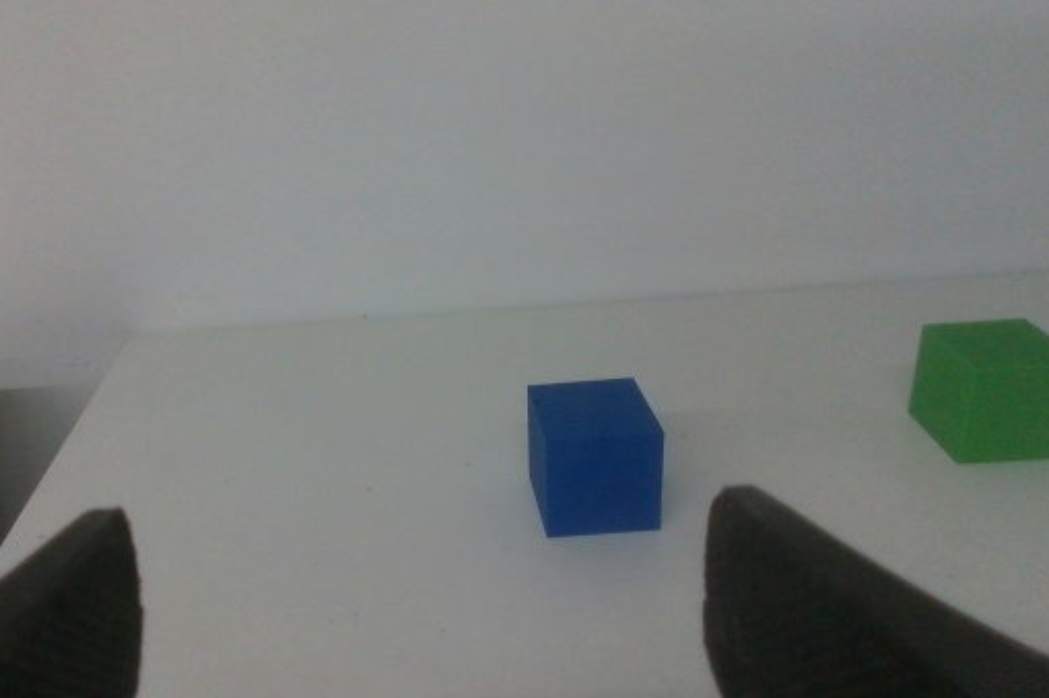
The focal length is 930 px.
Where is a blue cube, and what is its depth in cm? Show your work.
Pixel: (594, 458)
Opposite edges: (591, 382), (602, 534)
Apparent size = √((602 − 591)² + (534 − 382)²) = 152 px
Real size ≈ 7.1 cm
Distance = focal length × real size / apparent size = 930 × 7.1 / 152 = 43.4 cm
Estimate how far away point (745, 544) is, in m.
0.105
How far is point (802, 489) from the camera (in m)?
0.441
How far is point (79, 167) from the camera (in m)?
0.620
